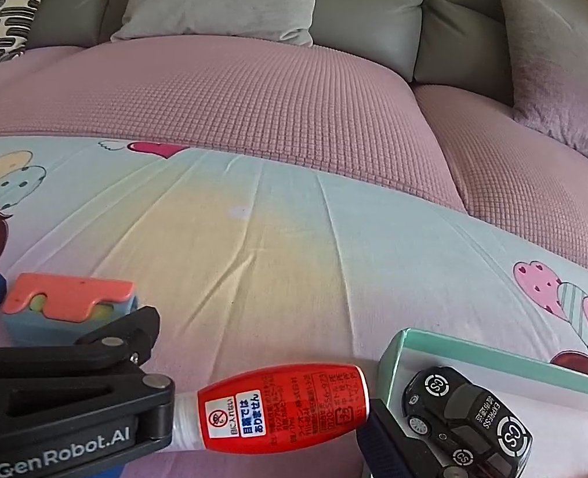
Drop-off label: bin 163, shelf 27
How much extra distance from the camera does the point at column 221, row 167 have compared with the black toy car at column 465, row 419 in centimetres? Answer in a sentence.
Along the depth axis, the point at column 221, row 167 lies beyond the black toy car at column 465, row 419 by 14.7 cm.
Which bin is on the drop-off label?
The drop-off label says bin 163.
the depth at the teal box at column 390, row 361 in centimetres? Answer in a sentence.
From where the picture was taken, the teal box at column 390, row 361 is about 14.0 cm away.
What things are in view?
Gripper, red bottle, toy car, green-rimmed box, blue-and-coral box, tablecloth, couch, cushions.
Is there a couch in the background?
Yes, there is a couch behind the table.
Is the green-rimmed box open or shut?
The green-rimmed box is open at the top.
